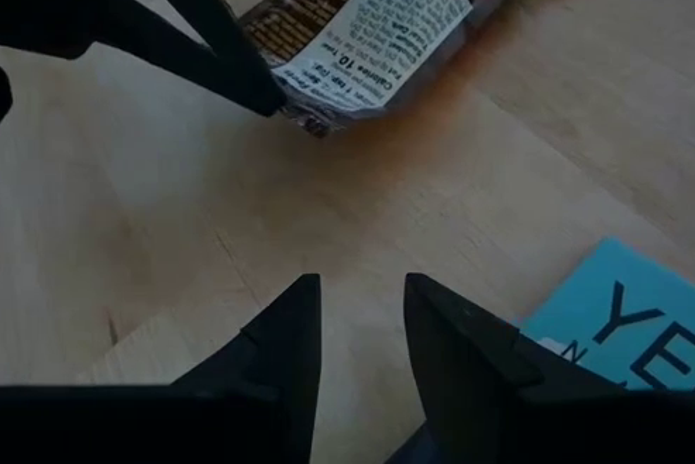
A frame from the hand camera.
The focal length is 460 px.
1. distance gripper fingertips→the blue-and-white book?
About 2.5 inches from the blue-and-white book.
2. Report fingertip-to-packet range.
About 3.8 inches from the packet.
